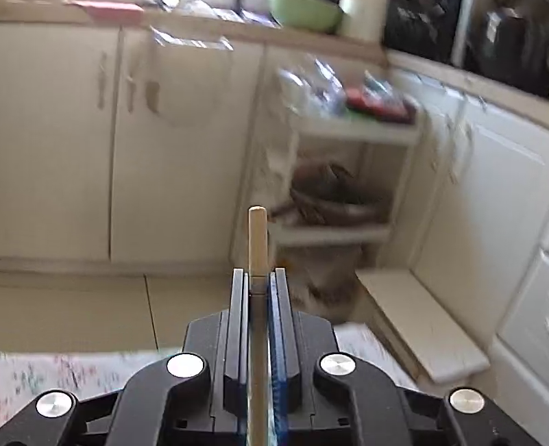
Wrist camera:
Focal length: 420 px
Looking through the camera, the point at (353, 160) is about 122.5 centimeters away.
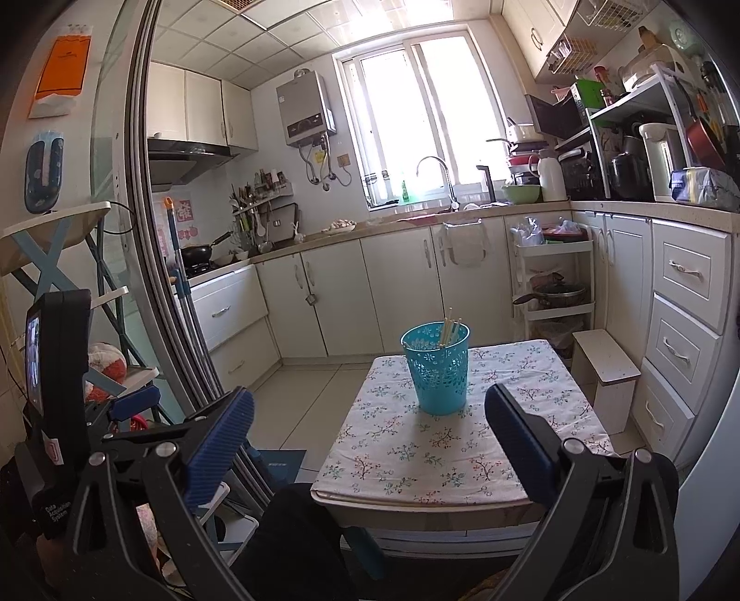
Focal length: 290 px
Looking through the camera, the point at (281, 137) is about 184.1 centimeters away.
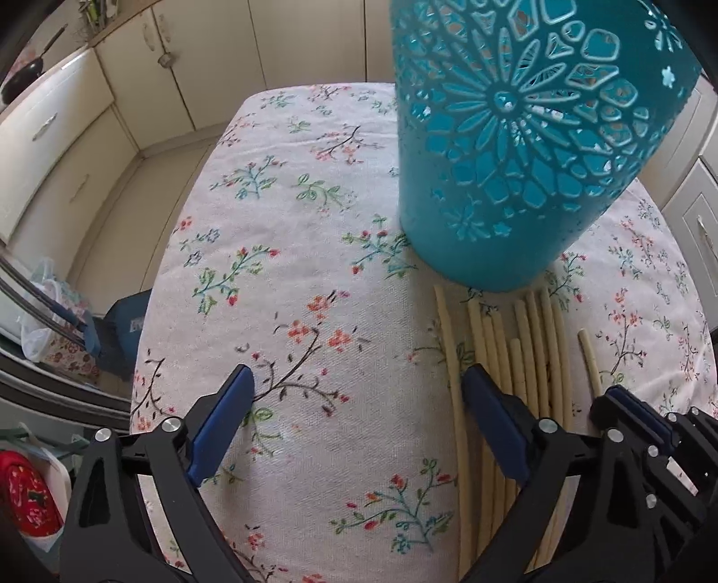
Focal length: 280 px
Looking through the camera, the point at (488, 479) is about 8.9 centimeters away.
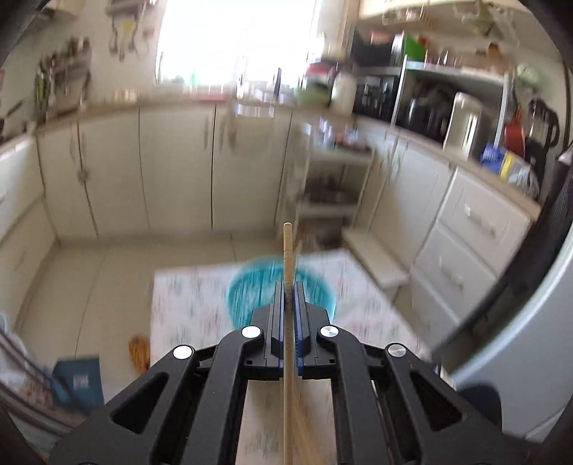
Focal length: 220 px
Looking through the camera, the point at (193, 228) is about 116.6 centimeters away.
